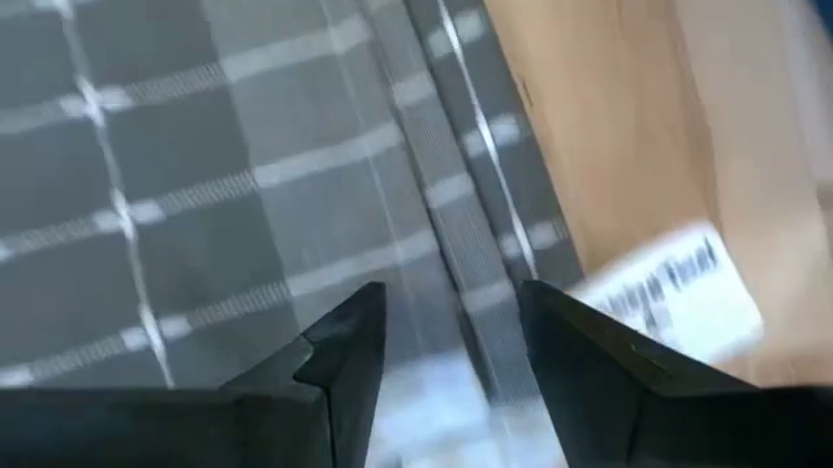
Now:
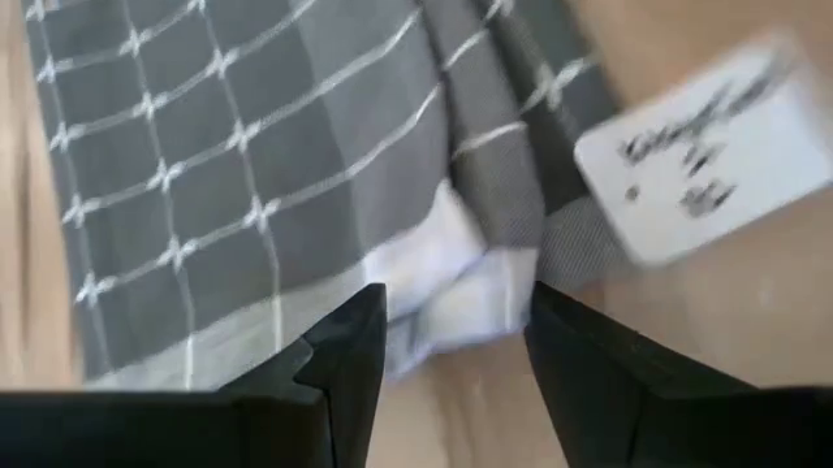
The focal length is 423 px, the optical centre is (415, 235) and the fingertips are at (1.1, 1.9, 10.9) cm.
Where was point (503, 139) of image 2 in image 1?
[495, 309]
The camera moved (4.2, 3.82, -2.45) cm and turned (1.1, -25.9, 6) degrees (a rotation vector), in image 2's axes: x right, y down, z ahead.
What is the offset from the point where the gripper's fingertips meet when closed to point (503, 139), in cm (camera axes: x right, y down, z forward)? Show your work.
Same point in image 1: (495, 309)
Lens distortion: small
With the camera's turn undone = (495, 309) rotated by (-1.1, 25.9, -6) degrees = (740, 313)
Parallax in x = 740 - 503 = 237 px
Pixels from centre = 740 - 415 = 325 px
Depth = (focal length * move right - pixels from centre * move ahead) / parallax = (423 * 4.2 - 325 * (-2.45)) / 237 = (1776.6 - (-796.25)) / 237 = 2572.85 / 237 = 10.9 cm
Right of the camera = (x - centre x) * depth / focal length = (503 - 415) * 10.9 / 423 = 2.3 cm
Down from the camera = (y - centre y) * depth / focal length = (139 - 235) * 10.9 / 423 = -2.5 cm
From the fingertips = (right, down, depth) - fingertips = (2.3, -2.5, 10.9) - (1.1, 1.9, 10.9) = (1.2, -4.4, 0.0) cm
Between the fingers? no
